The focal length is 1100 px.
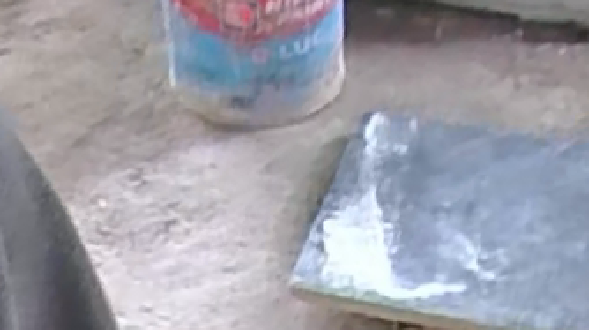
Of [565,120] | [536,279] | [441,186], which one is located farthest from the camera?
[565,120]

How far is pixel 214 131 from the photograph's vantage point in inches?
42.58

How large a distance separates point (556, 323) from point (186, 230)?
320mm

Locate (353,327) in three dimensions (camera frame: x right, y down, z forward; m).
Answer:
(0.046, 0.126, 0.868)

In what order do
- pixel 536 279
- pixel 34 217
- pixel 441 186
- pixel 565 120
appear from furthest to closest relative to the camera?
pixel 565 120 > pixel 441 186 > pixel 536 279 > pixel 34 217

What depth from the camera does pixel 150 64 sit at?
115.4 cm

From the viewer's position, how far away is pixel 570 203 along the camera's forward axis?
0.941 metres

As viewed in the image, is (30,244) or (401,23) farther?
(401,23)

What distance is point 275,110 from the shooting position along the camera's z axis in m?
1.072

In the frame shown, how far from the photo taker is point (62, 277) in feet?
1.009

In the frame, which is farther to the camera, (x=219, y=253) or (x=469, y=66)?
(x=469, y=66)

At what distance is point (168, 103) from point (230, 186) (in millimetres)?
116

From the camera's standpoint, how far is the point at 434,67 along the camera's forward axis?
1.164 meters

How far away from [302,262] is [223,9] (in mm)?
244

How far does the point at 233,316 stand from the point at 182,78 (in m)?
0.294

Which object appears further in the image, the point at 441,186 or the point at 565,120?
the point at 565,120

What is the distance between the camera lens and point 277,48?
1.031m

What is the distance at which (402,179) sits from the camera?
3.227ft

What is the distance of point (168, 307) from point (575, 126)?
1.518 ft

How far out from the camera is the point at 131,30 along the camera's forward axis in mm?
1217

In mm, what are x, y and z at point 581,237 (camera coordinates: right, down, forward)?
(229, 58, 908)

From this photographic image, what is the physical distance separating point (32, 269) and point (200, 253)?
2.135 feet

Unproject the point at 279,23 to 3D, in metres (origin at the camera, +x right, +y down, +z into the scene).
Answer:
(-0.014, -0.130, 1.018)
